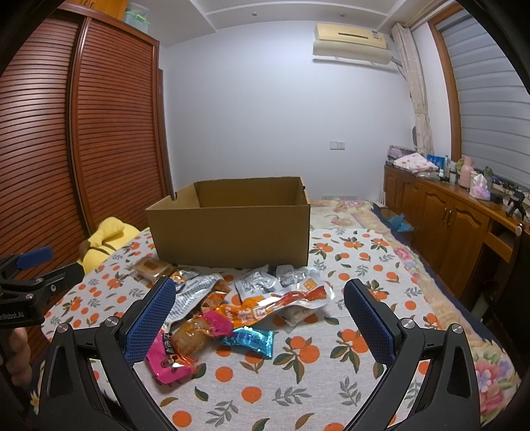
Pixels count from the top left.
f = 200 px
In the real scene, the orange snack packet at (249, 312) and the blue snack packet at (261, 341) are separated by 0.046 m, point to point.
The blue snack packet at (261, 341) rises 0.022 m from the bed.
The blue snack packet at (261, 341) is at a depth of 0.207 m.
